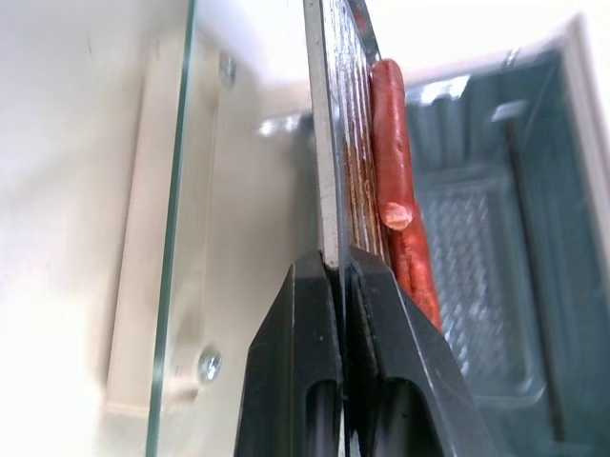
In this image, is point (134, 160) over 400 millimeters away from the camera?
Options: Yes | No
No
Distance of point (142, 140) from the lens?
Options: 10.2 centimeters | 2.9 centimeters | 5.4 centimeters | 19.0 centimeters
19.0 centimeters
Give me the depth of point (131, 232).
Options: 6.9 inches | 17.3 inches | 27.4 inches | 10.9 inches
6.9 inches
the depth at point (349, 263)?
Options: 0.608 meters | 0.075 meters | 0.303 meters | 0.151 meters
0.075 meters
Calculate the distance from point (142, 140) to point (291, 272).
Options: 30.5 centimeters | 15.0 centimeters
15.0 centimeters
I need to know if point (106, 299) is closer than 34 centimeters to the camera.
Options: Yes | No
Yes
